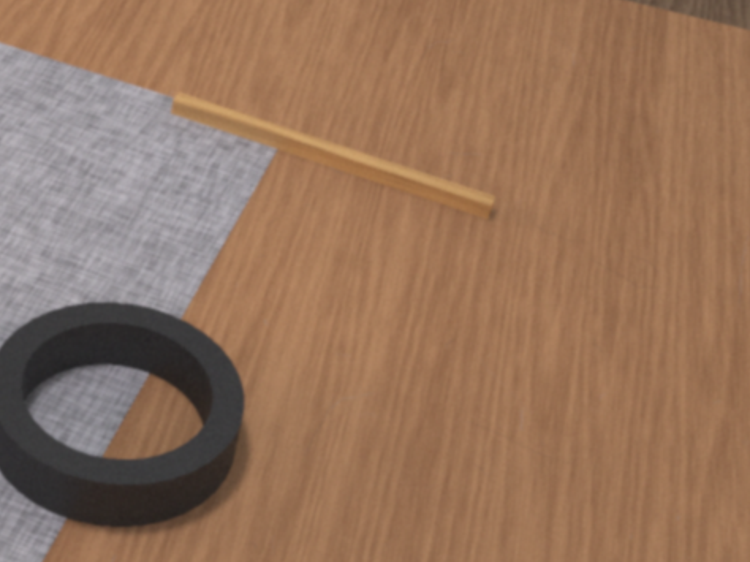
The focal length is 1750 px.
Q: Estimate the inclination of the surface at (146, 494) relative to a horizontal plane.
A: 90 degrees.
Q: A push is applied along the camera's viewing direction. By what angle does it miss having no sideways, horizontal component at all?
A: 51 degrees.
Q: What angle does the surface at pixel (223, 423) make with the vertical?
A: 90 degrees.
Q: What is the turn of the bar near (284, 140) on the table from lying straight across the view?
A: 16 degrees.
